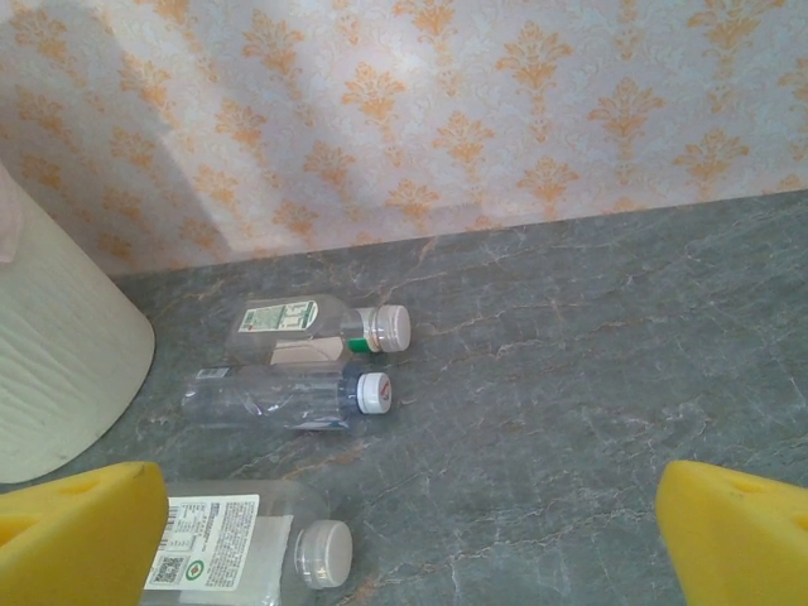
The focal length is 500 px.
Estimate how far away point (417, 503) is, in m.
0.357
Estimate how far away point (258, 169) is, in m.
0.531
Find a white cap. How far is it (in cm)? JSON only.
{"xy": [374, 388], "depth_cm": 38.3}
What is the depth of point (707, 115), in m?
0.416
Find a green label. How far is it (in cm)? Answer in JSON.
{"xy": [293, 316], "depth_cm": 43.7}
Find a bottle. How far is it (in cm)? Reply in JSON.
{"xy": [245, 542], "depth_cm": 32.3}
